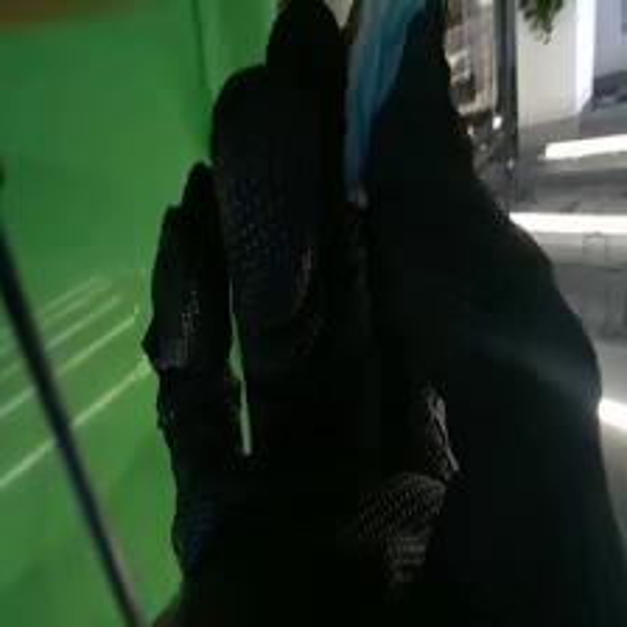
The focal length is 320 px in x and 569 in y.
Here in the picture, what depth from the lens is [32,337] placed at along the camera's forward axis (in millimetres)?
322

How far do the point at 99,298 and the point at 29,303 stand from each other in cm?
6.2

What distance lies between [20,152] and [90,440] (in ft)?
0.604

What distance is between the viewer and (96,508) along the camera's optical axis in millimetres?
371

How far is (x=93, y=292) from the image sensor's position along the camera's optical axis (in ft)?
1.190

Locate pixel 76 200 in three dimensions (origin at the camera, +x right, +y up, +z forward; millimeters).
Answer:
(-265, 69, 347)

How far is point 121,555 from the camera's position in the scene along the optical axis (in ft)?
1.291

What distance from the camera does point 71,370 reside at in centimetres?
34.9

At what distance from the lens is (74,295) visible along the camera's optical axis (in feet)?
1.145

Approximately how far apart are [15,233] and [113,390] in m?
0.131

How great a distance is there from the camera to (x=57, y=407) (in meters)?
0.341

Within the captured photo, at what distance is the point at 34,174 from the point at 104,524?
0.233 meters

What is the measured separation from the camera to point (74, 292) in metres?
0.349

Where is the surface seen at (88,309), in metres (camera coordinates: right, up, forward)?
(-0.262, 0.001, 0.359)

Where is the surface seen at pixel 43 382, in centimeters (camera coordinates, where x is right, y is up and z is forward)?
(-28.9, -4.2, 33.2)

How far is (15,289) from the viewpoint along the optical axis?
0.310m

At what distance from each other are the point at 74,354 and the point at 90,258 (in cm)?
6.3
